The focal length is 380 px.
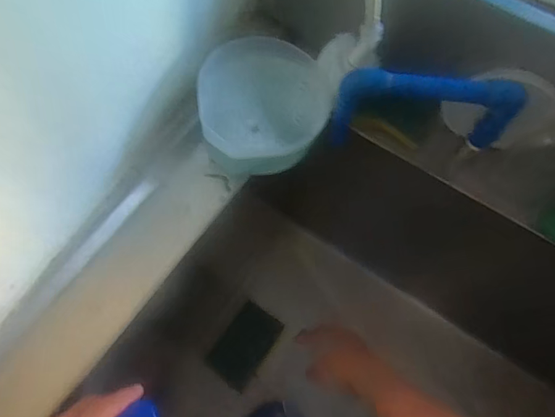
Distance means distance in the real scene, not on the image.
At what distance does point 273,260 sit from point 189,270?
0.176 metres

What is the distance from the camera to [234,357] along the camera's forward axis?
674 millimetres

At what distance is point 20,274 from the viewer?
353 mm

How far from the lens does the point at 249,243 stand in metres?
0.810

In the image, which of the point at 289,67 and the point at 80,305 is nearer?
the point at 80,305

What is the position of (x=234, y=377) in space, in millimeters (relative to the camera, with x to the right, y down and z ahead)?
(-77, 297, 664)

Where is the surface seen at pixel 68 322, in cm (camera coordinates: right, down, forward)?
(-20.5, 11.1, 37.2)

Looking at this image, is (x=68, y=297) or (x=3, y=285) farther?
(x=68, y=297)

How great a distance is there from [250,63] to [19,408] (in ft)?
1.382

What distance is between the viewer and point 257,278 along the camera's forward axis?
31.69 inches

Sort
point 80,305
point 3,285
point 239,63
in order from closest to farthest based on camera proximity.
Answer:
point 3,285, point 80,305, point 239,63

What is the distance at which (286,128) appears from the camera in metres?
0.422

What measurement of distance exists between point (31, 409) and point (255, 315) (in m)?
0.395

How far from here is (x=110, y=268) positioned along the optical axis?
1.294 feet

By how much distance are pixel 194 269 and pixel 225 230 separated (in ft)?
0.330

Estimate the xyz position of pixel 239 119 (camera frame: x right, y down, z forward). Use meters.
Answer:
(-0.041, -0.096, 0.417)

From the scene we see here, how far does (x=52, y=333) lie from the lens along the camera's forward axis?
1.214 ft

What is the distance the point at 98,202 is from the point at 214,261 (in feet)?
1.320

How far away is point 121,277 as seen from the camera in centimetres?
39.3

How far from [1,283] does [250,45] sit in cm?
34.9

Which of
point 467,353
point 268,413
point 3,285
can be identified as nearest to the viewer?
point 3,285

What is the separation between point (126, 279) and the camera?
394 mm

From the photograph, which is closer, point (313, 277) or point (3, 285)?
point (3, 285)
